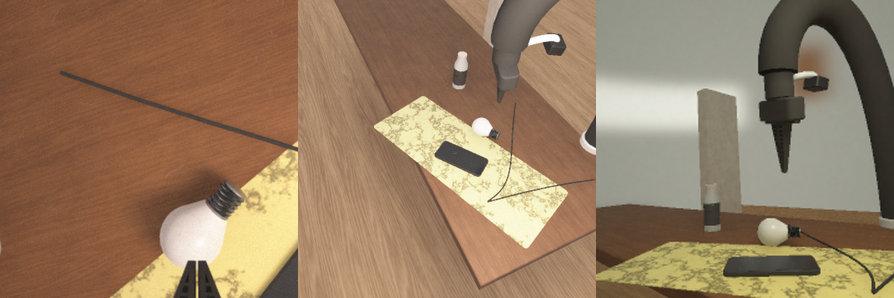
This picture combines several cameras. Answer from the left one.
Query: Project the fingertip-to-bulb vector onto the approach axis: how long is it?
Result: approx. 98mm
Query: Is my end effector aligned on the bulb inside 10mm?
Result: no
